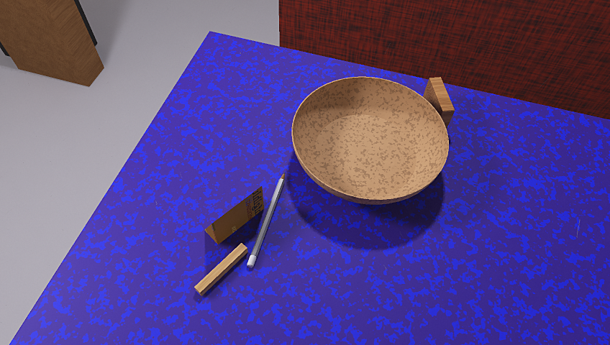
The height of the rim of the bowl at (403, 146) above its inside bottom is 4.0 cm.
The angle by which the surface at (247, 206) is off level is 90°.
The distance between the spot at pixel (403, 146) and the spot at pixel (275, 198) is 17.1 cm.
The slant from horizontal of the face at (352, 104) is 43°.
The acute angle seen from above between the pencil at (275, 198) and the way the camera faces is 13°.
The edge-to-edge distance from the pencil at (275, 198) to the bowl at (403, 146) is 2.8 cm.
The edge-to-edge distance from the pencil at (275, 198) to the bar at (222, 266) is 0.4 cm.
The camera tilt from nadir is 34°.
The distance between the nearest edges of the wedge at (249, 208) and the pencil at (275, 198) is 0.5 cm.
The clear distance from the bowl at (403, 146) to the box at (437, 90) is 1.5 cm.
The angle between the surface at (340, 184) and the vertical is 89°.
